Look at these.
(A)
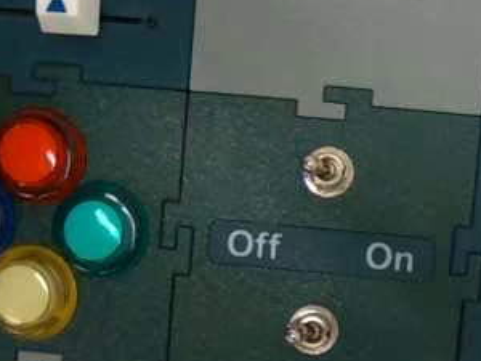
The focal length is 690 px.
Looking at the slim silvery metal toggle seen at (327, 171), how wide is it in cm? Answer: approx. 1.8 centimetres
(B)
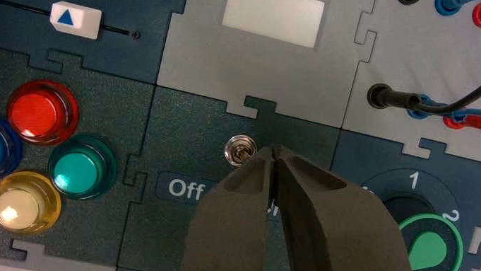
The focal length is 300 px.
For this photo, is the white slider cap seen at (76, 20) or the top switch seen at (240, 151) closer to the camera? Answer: the white slider cap
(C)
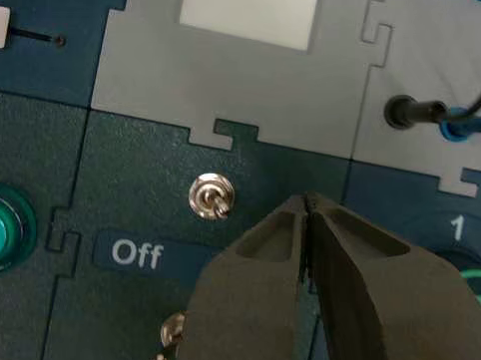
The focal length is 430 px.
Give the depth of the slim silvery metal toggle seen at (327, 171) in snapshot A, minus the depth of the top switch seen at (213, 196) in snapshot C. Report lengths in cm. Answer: 7.2 centimetres
